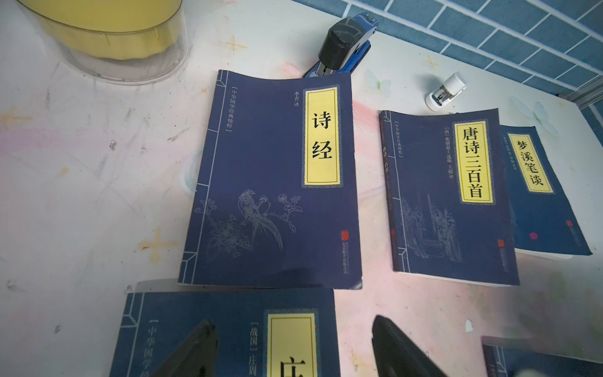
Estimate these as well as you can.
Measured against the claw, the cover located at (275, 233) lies left.
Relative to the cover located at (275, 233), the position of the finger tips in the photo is lower.
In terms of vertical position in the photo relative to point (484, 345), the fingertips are further up.
